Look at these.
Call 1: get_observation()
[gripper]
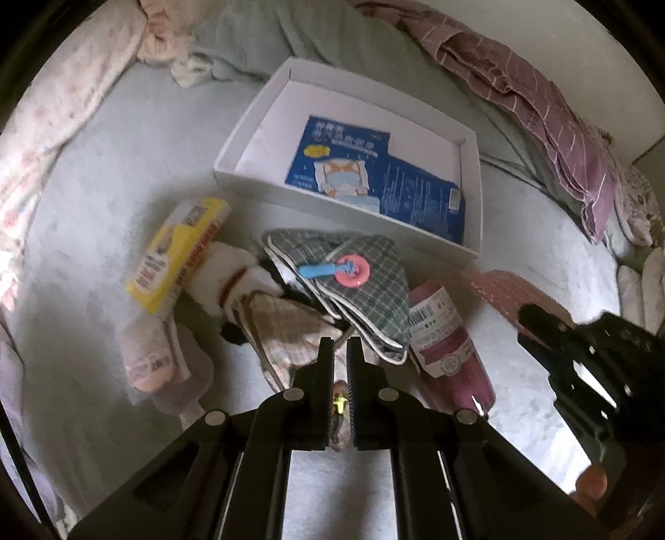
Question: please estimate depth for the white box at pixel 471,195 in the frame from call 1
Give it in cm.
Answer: 26.5

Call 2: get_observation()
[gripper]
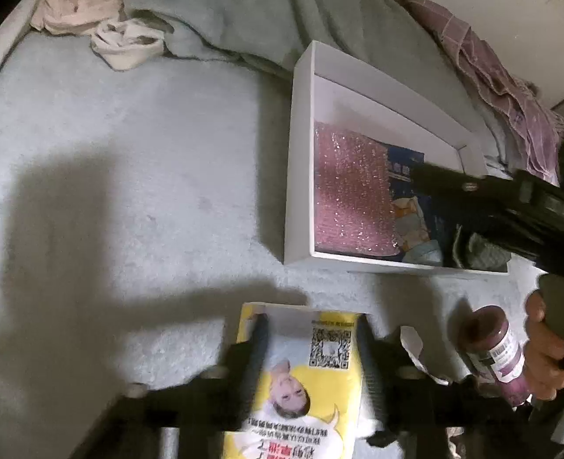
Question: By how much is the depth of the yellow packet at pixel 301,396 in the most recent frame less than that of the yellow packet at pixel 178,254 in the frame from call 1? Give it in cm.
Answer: 4.5

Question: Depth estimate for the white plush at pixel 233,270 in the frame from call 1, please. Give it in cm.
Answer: 17.9

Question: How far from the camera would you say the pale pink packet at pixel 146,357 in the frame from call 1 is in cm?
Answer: 14.9

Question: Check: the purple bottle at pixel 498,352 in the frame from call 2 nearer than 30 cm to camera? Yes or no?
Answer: Yes.

